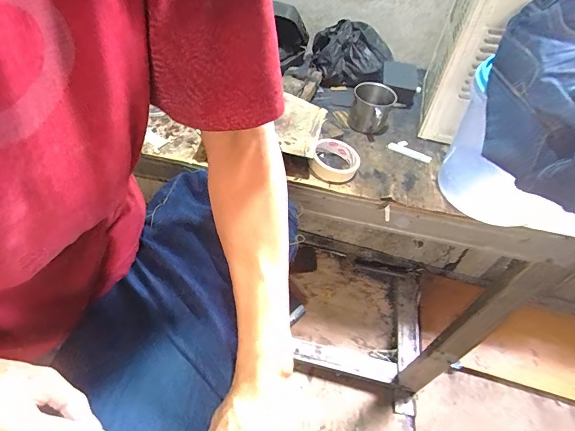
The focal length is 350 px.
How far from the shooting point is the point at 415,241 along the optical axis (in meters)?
1.39

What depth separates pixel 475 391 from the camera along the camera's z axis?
4.124 ft

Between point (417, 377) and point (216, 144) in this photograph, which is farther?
point (417, 377)

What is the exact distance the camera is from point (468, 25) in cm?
59.7

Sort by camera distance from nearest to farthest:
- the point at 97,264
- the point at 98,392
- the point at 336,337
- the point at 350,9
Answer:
1. the point at 98,392
2. the point at 97,264
3. the point at 350,9
4. the point at 336,337

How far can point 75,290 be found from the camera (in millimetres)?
376

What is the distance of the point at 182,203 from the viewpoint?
0.49 m

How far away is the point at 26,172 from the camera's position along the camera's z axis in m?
0.21

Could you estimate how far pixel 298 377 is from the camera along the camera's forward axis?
1.22 metres

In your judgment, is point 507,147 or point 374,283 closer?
point 507,147

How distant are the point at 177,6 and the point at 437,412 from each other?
137.1 cm

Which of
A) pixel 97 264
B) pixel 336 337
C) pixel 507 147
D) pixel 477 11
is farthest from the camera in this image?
pixel 336 337

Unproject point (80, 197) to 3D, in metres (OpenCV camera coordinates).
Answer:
(-0.160, -0.014, 0.261)

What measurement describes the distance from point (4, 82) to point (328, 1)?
0.97m

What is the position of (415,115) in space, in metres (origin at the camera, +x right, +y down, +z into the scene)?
(0.275, -0.218, 0.799)

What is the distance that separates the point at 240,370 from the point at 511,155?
39.0cm

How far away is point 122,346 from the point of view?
37.1 centimetres

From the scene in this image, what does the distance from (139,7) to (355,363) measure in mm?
1259

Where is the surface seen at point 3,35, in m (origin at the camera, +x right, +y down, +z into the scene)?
(-0.140, -0.089, 0.163)

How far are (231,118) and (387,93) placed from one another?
1.711 ft

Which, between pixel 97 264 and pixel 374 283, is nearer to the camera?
pixel 97 264

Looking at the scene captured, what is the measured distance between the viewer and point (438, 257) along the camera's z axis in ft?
4.78

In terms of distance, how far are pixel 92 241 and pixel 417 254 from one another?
132.1 cm
